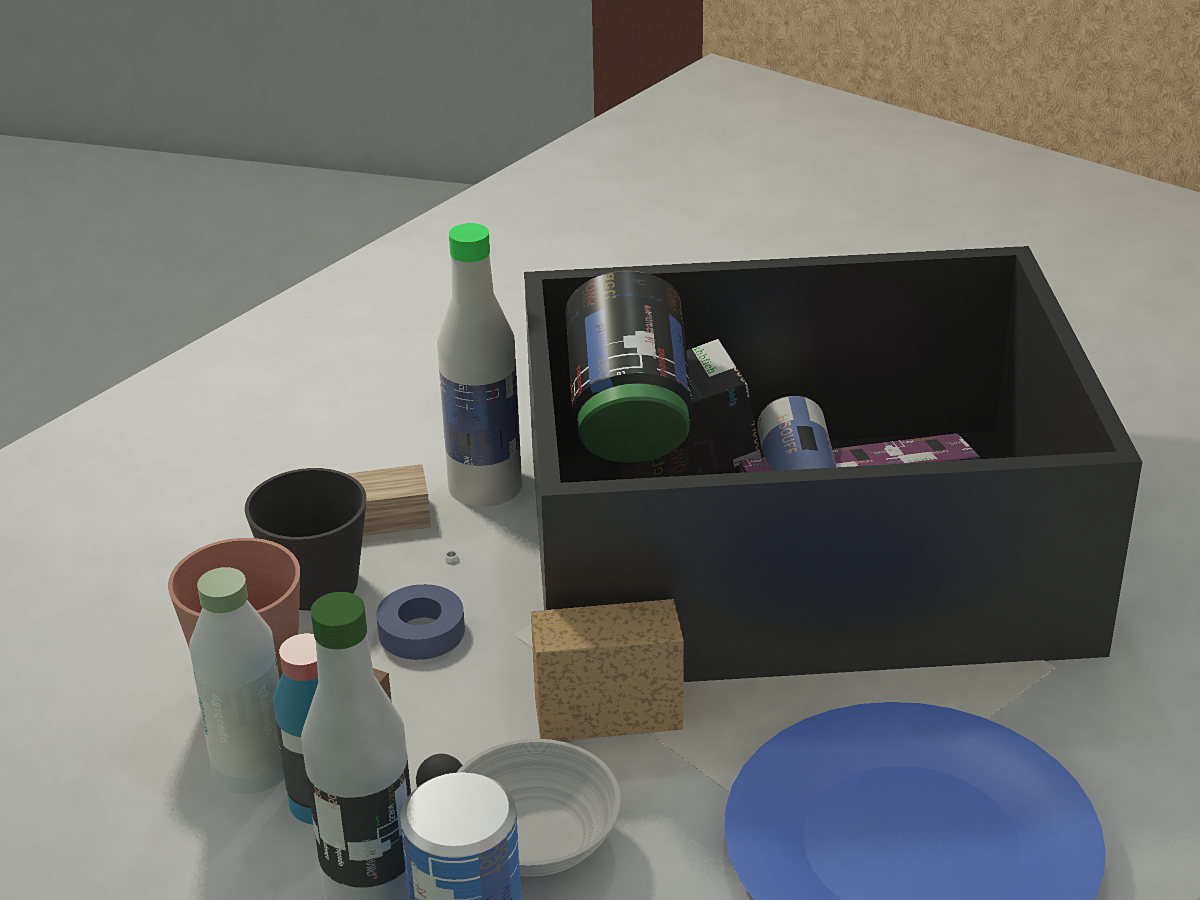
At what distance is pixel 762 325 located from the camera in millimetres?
1543

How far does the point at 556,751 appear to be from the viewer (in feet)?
4.164

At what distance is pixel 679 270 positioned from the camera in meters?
1.512

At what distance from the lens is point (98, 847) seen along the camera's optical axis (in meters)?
1.249

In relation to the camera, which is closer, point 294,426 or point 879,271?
point 879,271

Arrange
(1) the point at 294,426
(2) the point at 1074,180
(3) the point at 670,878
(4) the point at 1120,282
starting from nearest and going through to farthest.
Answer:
(3) the point at 670,878 < (1) the point at 294,426 < (4) the point at 1120,282 < (2) the point at 1074,180

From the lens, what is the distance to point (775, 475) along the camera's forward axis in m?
1.282

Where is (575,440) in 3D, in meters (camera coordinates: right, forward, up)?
(-0.020, 1.593, 0.008)

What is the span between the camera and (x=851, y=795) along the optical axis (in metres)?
1.268

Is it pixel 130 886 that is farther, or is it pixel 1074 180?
pixel 1074 180

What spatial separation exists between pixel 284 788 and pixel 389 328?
0.594 meters

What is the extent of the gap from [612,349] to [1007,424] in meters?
0.377

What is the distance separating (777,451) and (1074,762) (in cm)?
33.0

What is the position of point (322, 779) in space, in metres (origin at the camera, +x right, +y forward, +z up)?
(-0.160, 1.119, -0.190)

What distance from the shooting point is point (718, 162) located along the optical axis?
2048 mm

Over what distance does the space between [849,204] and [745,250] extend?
14.5cm

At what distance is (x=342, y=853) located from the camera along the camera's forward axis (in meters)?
1.149
